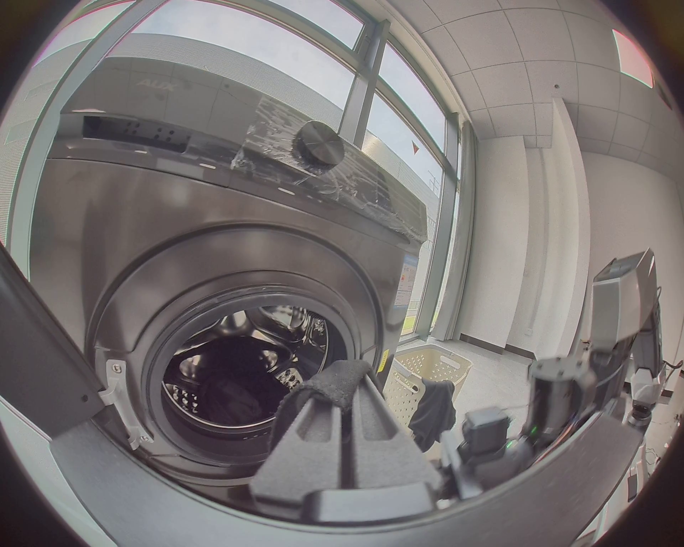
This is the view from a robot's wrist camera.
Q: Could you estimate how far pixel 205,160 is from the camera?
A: 4.9 in.
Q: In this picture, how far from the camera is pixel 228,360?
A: 17.0 in.
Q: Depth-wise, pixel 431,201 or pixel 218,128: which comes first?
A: Pixel 218,128.
